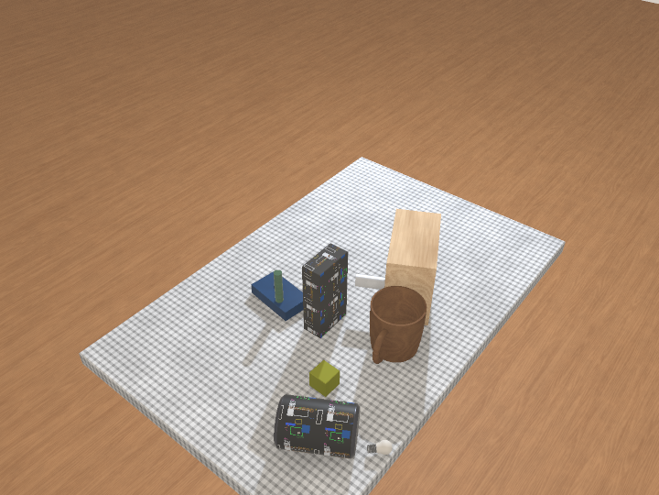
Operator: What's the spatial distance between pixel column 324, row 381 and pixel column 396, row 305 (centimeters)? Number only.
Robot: 19
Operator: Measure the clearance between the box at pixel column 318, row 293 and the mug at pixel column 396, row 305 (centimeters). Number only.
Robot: 6
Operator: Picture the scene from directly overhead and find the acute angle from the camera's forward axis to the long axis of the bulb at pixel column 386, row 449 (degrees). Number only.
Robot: 83
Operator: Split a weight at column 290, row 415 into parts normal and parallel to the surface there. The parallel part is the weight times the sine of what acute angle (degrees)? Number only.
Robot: 20
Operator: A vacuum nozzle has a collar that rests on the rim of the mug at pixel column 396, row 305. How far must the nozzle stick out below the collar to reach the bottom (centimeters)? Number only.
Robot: 9
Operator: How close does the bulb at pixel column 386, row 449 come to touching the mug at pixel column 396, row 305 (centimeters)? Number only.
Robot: 12
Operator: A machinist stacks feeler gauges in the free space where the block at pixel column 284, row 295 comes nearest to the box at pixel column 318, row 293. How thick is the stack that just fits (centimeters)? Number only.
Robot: 3
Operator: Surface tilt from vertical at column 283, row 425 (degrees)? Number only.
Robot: 48
